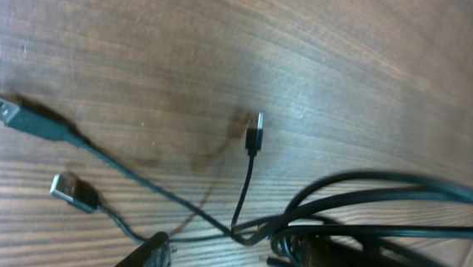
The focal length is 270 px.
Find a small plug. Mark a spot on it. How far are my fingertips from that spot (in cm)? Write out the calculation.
Where the fingertips would meet: pixel (236, 247), depth ≈ 9.5 cm
Small plug: pixel (71, 189), depth ≈ 16.5 cm
Ahead = object depth - fingertip depth = 16.5 - 9.5 = 7.0 cm
Right of the fingertips ≈ -10.1 cm
Down from the fingertips ≈ -1.0 cm
Total distance = √(ahead² + right² + down²) = √(7.0² + (-10.1)² + (-1.0)²) = 12.3 cm
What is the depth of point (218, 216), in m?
0.23
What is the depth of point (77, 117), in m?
0.16
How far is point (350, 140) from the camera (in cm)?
29.4
